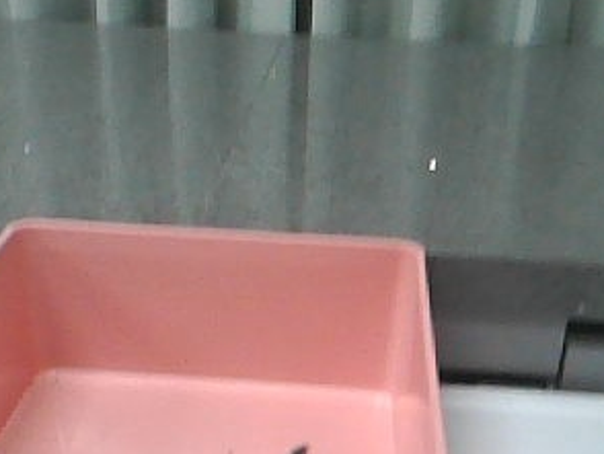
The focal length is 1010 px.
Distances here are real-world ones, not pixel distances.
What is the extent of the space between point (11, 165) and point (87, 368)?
0.174m

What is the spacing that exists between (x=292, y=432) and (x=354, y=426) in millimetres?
37

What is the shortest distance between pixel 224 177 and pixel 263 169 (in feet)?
0.107

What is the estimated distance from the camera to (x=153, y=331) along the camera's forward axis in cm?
60.5

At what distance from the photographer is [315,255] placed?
1.904ft

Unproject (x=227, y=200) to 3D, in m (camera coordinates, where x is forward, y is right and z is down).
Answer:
(0.667, -0.050, -0.018)

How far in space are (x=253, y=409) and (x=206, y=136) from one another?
27.2 cm

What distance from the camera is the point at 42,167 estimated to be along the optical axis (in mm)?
708

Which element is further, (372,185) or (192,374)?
(372,185)

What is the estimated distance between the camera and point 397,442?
551 millimetres

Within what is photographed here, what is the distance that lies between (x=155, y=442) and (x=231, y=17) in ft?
2.507

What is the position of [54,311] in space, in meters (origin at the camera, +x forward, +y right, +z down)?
(0.602, -0.149, 0.051)

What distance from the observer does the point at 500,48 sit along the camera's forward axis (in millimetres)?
1149

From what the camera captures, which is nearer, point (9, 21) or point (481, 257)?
point (481, 257)

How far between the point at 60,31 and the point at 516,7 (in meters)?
0.512

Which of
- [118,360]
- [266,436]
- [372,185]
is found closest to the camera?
[266,436]

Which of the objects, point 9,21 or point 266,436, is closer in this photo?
point 266,436

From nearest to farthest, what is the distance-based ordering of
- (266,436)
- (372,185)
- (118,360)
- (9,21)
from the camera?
(266,436) < (118,360) < (372,185) < (9,21)

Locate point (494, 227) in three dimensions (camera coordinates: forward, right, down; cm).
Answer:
(64.4, 12.1, 0.0)

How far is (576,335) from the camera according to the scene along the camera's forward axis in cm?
62.8

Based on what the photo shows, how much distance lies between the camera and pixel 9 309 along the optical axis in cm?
56.9

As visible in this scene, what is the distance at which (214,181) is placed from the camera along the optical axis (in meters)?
0.700

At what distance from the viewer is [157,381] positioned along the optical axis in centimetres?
61.5
